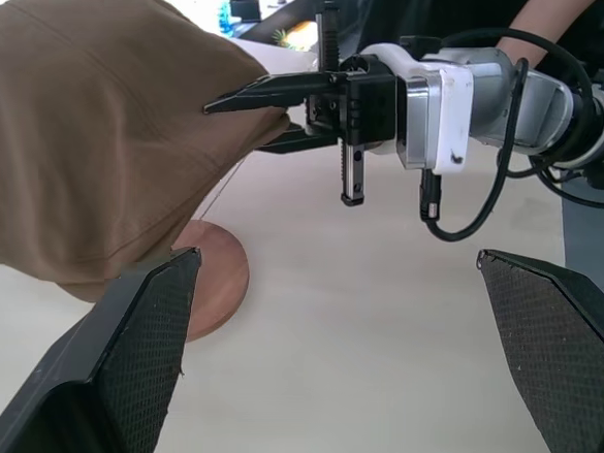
Q: The spot at (178, 64) — depth? (Unit: inches) Leave out the unit.
A: 9.1
Q: How far does the camera sit from the spot at (68, 180)? (Unit: inches) Leave out the unit.
A: 8.5
Q: how far away is the spot at (347, 108) from the camera in this shot
(Unit: inches) Leave out the unit.
A: 8.7
Q: Which is the more faraway one, the spot at (63, 382) or the spot at (171, 89)?
A: spot at (171, 89)
Q: Based on this photo, what's the distance between the spot at (68, 180) and the spot at (171, 89)? (Unit: inches) Leave out the unit.
A: 2.9
Q: Work out whether the spot at (190, 280) or the spot at (481, 51) is the more distant one.
A: spot at (481, 51)
